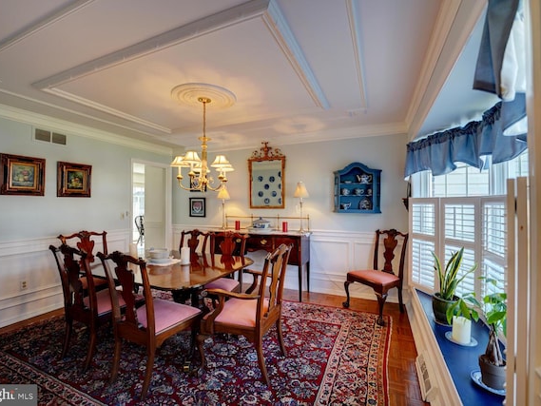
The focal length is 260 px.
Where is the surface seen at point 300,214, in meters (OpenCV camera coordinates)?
(0.48, 0.18, 4.03)

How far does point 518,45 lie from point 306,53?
4.25 ft

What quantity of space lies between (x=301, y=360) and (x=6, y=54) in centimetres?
324

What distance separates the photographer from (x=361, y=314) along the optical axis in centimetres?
308

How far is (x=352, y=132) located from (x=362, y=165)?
1.69 ft

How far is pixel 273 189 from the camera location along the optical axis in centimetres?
418

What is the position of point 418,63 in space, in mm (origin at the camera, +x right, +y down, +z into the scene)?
(1131, -1064, 1963)

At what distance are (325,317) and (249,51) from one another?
2.77m

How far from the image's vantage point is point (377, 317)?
2988 mm

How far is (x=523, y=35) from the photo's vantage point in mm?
835

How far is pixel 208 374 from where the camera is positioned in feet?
6.54

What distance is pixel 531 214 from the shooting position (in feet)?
2.47

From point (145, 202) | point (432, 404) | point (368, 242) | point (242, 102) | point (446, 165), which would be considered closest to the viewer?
point (432, 404)

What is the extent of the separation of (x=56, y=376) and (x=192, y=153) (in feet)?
6.72

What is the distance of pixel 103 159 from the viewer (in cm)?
387

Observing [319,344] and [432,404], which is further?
[319,344]

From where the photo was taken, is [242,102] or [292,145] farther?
[292,145]

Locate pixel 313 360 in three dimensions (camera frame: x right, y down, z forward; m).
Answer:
(0.36, 1.31, 2.17)

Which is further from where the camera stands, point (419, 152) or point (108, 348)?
point (419, 152)

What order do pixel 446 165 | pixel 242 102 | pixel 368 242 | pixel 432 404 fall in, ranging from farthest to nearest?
1. pixel 368 242
2. pixel 242 102
3. pixel 446 165
4. pixel 432 404

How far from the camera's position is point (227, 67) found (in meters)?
2.06

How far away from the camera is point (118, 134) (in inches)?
157

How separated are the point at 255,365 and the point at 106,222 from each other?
10.2 feet
